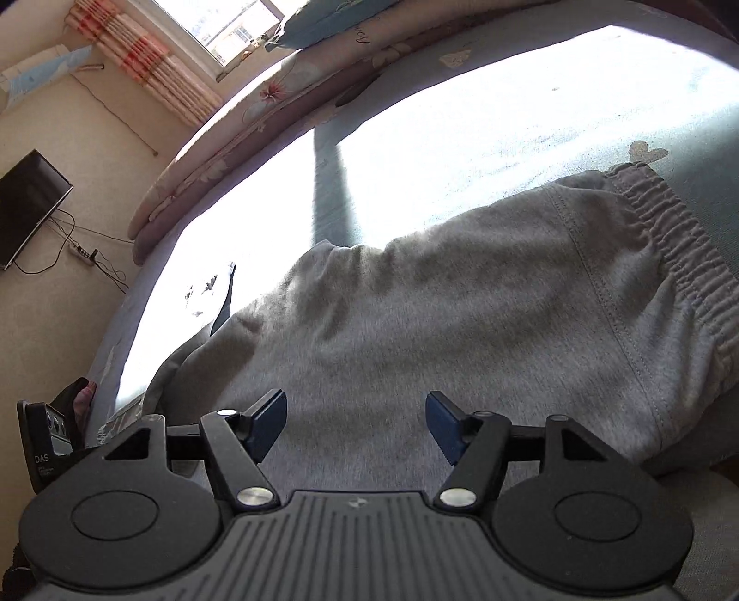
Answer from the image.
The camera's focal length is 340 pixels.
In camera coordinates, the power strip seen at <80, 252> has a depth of 146.8cm.
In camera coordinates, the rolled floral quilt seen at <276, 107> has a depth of 89.9cm.
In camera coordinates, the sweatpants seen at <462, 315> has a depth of 22.0cm.
